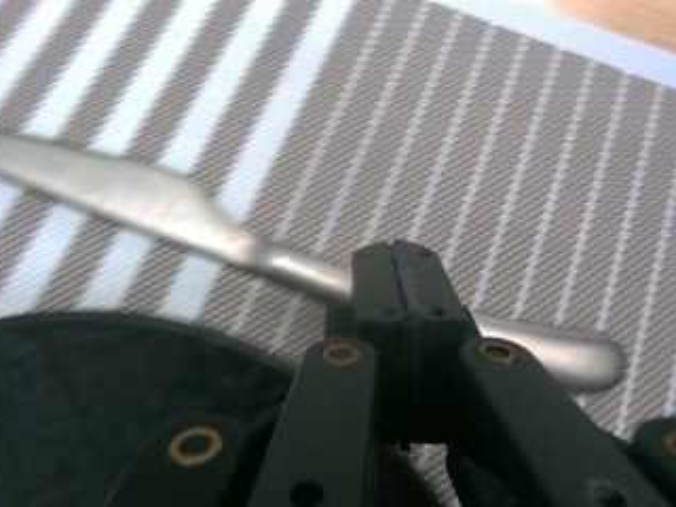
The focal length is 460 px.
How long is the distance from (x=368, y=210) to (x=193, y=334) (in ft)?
0.21

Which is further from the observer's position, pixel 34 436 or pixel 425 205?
pixel 425 205

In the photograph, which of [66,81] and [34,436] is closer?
[34,436]

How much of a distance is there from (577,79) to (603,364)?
99 mm

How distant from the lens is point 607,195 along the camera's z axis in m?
0.15

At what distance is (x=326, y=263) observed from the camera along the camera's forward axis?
139 millimetres

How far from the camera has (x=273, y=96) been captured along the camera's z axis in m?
0.15

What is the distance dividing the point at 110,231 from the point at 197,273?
30mm

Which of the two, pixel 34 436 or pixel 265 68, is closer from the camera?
pixel 34 436

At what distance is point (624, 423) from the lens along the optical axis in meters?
0.13

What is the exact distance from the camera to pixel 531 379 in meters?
0.07

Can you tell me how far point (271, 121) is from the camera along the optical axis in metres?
0.15

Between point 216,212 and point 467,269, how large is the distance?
79 millimetres

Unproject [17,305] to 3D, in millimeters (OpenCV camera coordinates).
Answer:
(-93, 15, 135)

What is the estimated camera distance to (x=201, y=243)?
0.14 metres

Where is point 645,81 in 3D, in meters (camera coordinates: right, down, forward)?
(0.110, -0.062, 0.161)

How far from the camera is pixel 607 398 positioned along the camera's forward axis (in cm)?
13.2
